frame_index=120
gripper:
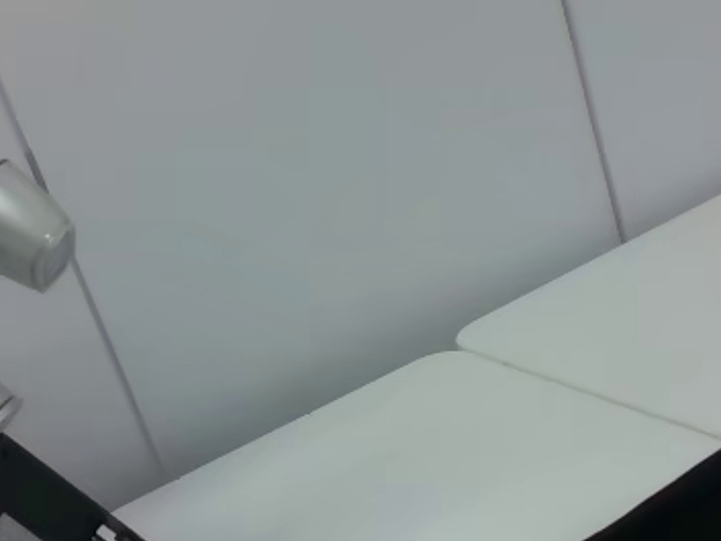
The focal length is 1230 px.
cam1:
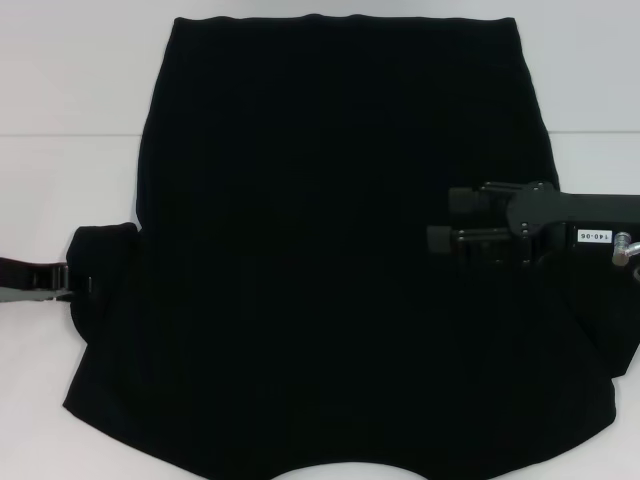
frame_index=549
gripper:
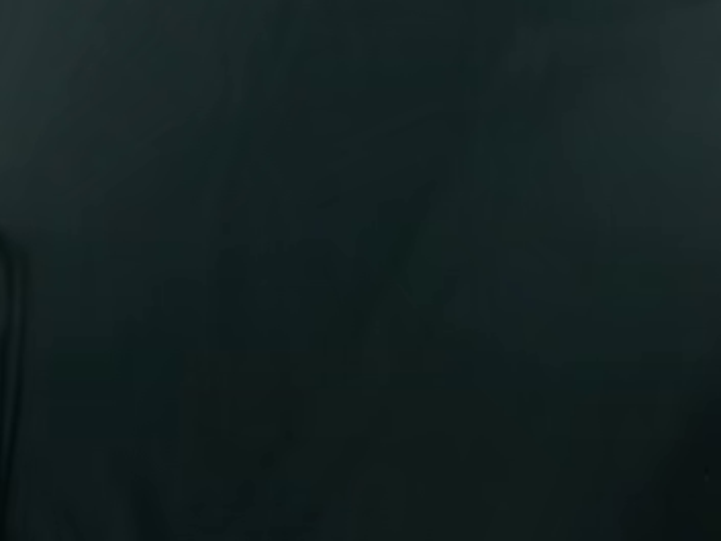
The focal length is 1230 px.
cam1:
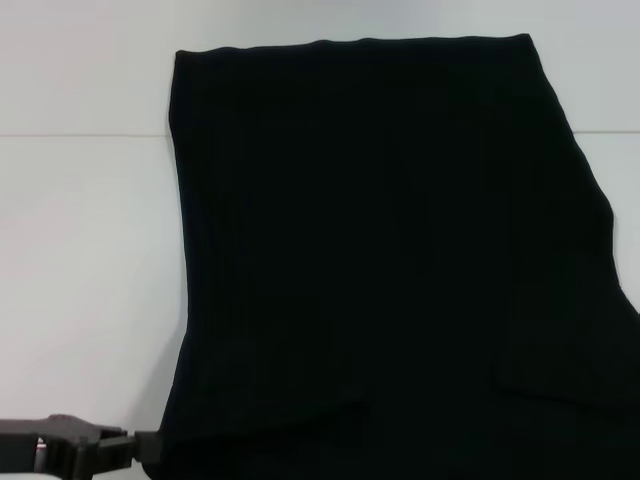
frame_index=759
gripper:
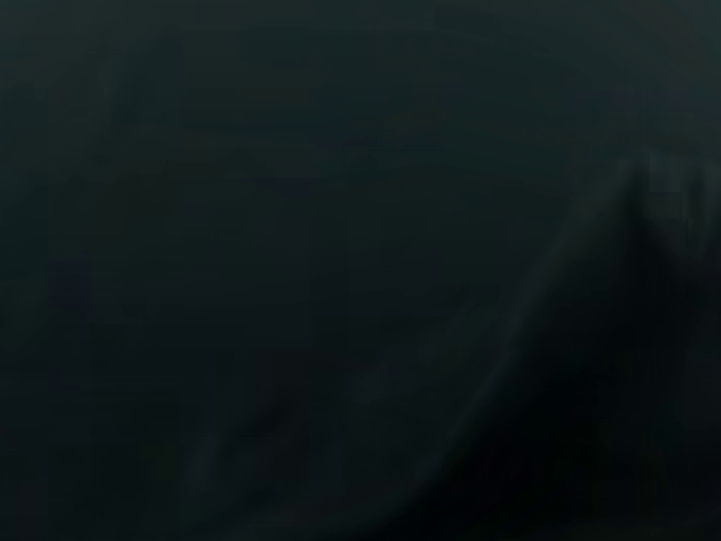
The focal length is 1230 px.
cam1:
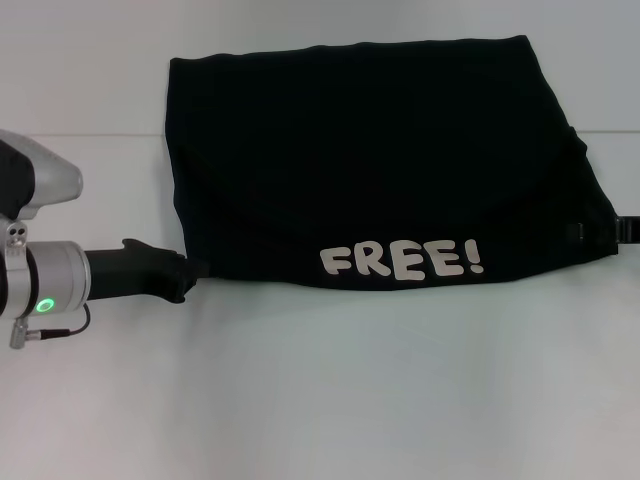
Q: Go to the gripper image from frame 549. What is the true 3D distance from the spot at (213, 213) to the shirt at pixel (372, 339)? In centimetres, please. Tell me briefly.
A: Straight line: 10.7 centimeters.
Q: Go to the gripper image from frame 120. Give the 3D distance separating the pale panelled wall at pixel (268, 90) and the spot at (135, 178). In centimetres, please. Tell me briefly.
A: Around 10.5 centimeters, point to point.
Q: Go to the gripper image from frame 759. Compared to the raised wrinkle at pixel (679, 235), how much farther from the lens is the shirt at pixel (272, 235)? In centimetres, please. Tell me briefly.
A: 6.2 centimeters more distance.
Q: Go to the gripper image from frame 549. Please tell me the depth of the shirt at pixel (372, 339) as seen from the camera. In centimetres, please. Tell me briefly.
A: Estimated at 35.9 centimeters.
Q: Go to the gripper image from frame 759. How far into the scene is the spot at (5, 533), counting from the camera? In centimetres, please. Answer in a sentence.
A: The camera is 31.2 centimeters from the spot at (5, 533).
